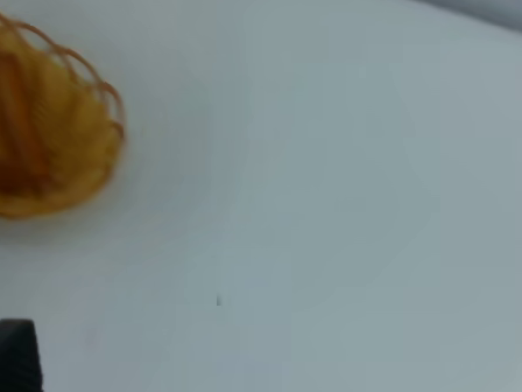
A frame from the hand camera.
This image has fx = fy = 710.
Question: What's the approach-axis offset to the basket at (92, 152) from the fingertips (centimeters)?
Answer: Estimated 31.3 centimetres.

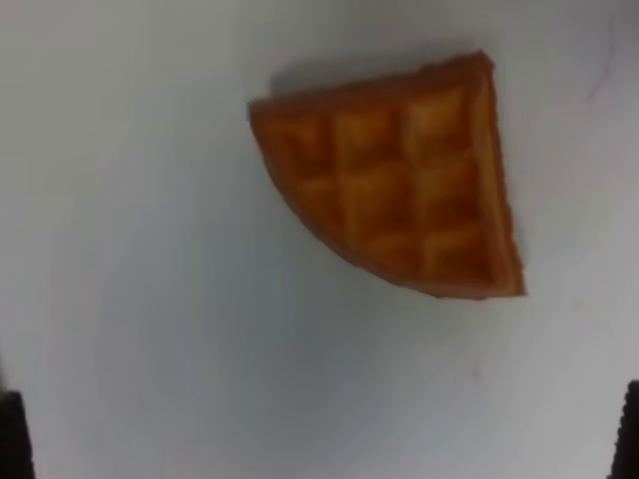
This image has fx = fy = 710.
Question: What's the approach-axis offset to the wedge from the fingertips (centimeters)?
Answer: Estimated 12.2 centimetres.

